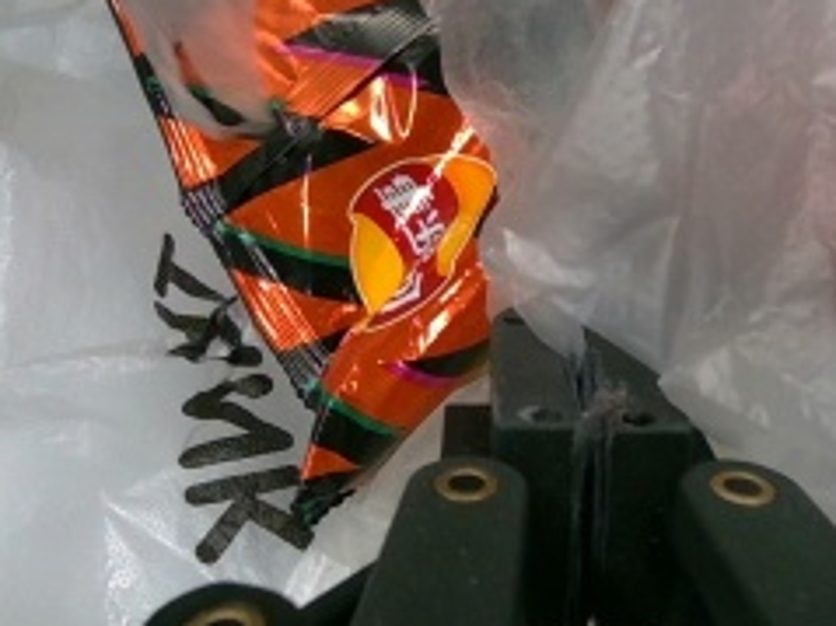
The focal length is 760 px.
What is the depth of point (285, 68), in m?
0.165
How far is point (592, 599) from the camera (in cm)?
8.2
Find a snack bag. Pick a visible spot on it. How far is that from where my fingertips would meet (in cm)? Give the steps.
Where the fingertips would meet: at (542, 348), depth: about 11.2 cm
Snack bag: at (337, 190), depth: about 16.1 cm
Ahead = object depth - fingertip depth = 16.1 - 11.2 = 4.9 cm
Right of the fingertips: about -3.9 cm
Down from the fingertips: about -3.1 cm
Straight-line distance = sqrt(ahead^2 + right^2 + down^2) = sqrt(4.9^2 + (-3.9)^2 + (-3.1)^2) = 7.0 cm
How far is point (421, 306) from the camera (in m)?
0.157
